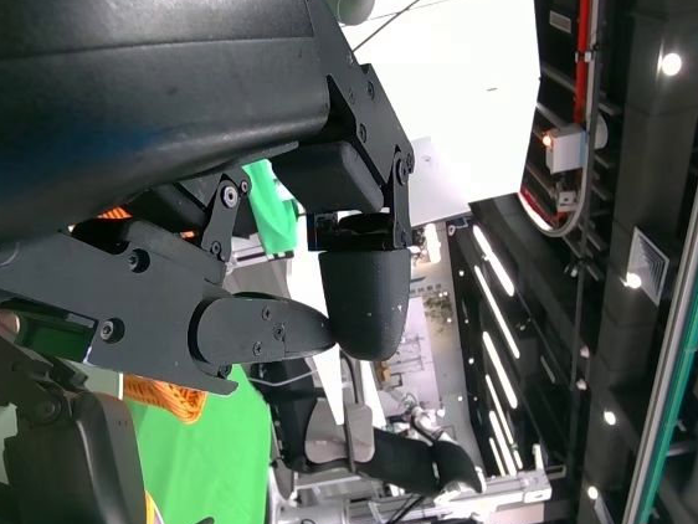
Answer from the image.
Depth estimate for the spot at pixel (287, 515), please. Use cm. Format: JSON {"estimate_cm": 259.2}
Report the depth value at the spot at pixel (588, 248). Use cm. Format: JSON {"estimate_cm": 495.5}
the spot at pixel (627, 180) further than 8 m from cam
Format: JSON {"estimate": false}
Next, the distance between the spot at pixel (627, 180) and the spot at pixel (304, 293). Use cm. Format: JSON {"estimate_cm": 360.6}
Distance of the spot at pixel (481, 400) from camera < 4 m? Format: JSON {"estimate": false}
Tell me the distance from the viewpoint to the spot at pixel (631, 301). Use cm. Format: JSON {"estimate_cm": 419.1}
